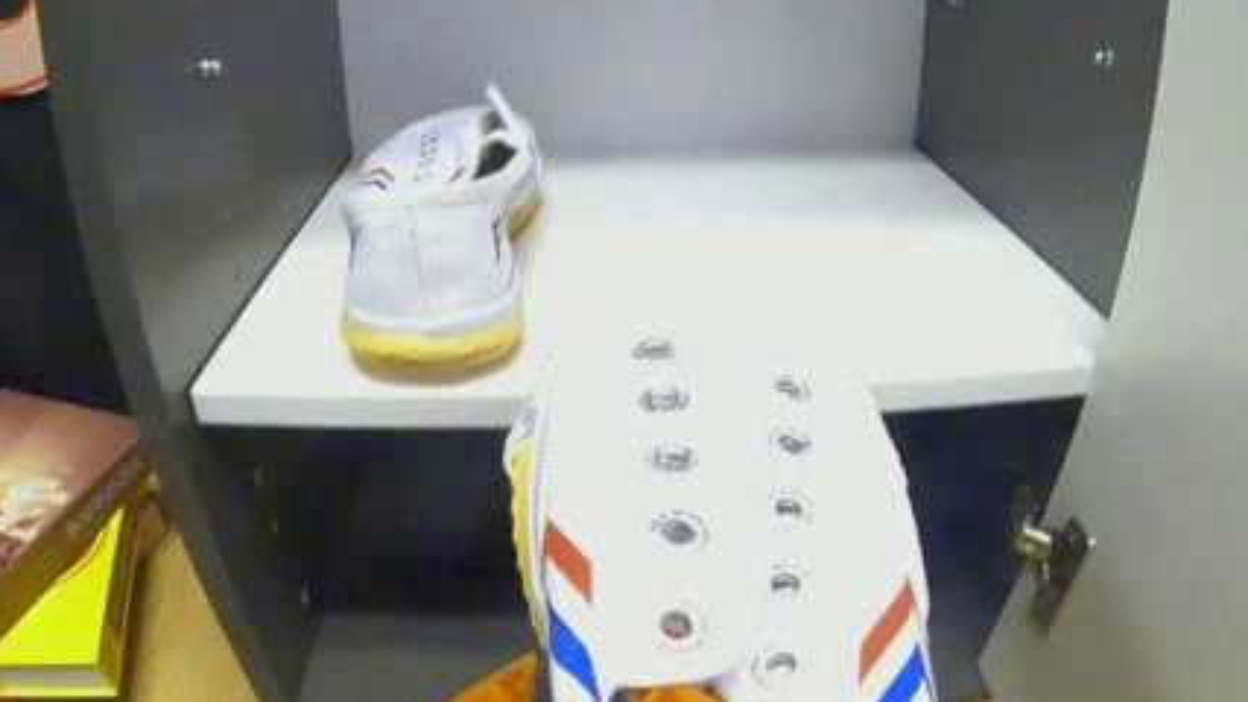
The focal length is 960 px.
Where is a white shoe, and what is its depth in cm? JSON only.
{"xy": [448, 188], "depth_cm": 35.2}
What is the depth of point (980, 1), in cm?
44.0
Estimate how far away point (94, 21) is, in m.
0.26
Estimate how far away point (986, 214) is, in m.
0.46
